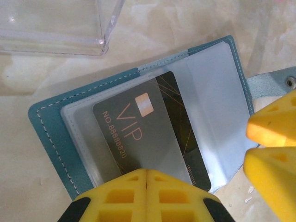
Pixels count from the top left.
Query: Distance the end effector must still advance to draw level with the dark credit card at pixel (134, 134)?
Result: 1.0 centimetres
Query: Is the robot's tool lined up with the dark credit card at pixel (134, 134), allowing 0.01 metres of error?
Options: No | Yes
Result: No
